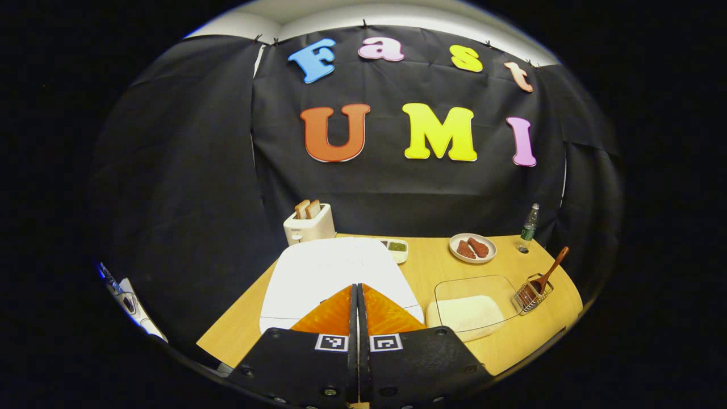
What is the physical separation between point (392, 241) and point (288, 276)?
1.720 ft

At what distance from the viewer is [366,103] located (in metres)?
0.71

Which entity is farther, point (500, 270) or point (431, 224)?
point (431, 224)

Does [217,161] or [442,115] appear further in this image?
[442,115]

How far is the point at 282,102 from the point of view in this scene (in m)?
0.70

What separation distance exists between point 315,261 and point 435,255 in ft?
1.59

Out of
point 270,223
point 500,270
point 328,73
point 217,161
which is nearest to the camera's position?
point 500,270

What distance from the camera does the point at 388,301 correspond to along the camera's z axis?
114mm

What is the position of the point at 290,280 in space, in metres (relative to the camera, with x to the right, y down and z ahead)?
(-0.113, 0.129, 0.247)

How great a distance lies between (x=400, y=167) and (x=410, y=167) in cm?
4.7

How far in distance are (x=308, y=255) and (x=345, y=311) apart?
0.809ft

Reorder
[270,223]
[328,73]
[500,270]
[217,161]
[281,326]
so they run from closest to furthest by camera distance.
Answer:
[281,326] < [500,270] < [217,161] < [328,73] < [270,223]

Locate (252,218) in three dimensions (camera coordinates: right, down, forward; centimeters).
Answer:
(-55.8, 6.4, 79.5)

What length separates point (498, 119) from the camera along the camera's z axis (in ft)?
2.02

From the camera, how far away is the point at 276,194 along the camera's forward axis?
34.49 inches

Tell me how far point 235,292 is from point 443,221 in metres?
1.17

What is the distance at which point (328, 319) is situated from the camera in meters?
0.09

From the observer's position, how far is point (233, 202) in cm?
68.6

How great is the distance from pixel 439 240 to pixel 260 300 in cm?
72.4

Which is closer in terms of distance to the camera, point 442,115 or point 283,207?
point 442,115

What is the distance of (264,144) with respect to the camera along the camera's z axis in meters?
0.76

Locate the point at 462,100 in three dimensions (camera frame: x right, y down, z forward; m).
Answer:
(0.486, -0.597, 0.634)

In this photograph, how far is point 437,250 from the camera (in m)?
0.65
